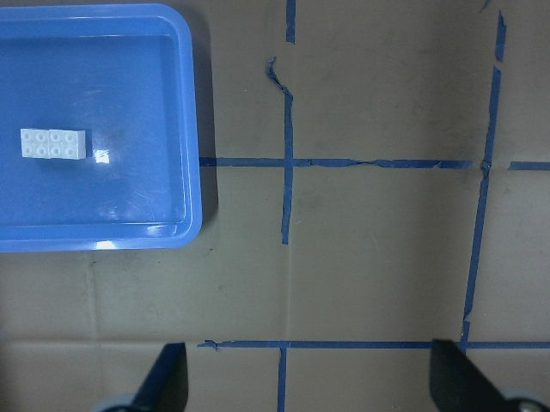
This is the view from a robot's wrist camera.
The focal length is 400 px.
Report fingertip-to-blue tray @ (192, 130) range.

32.6 cm

